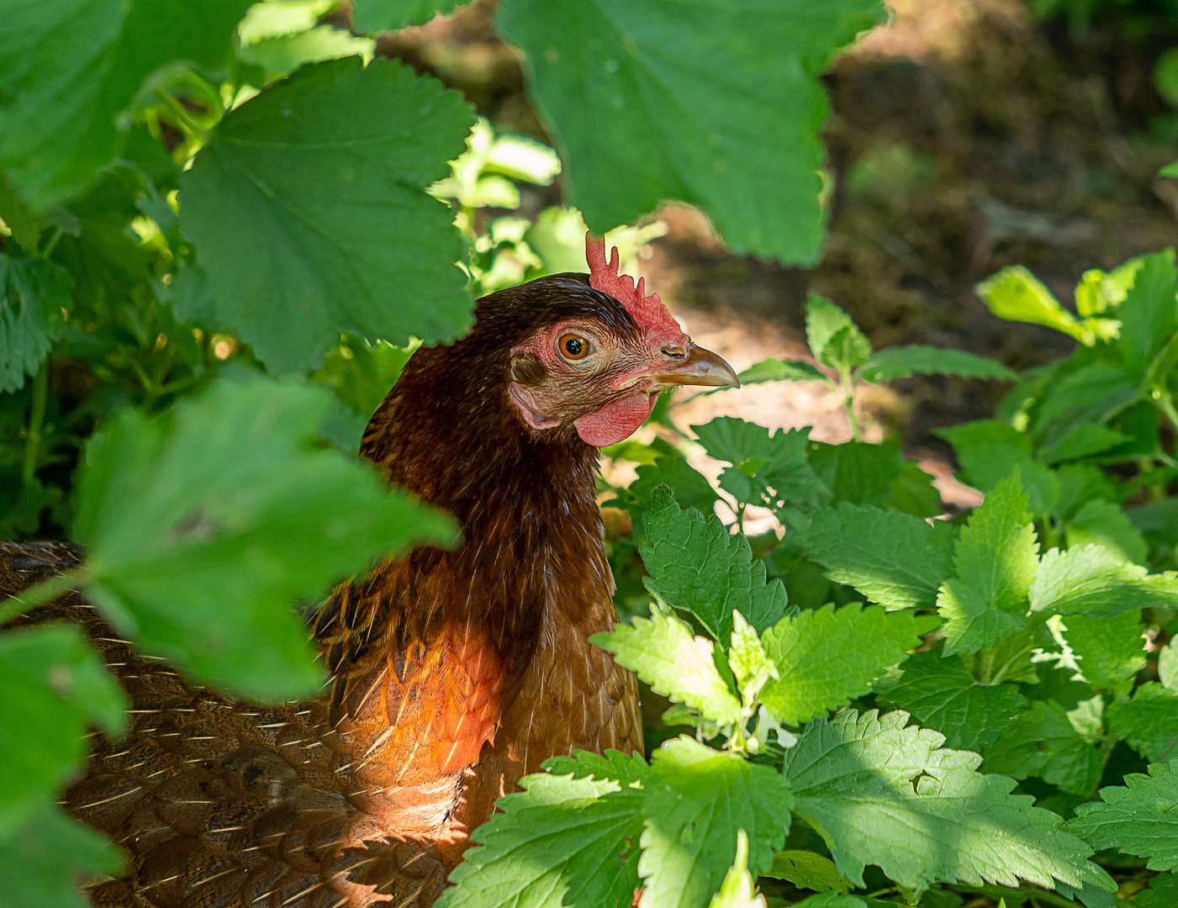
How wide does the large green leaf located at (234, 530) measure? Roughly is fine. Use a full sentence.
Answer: To fit around the large green leaf located at (234, 530), the fingers should spread 8 cm.
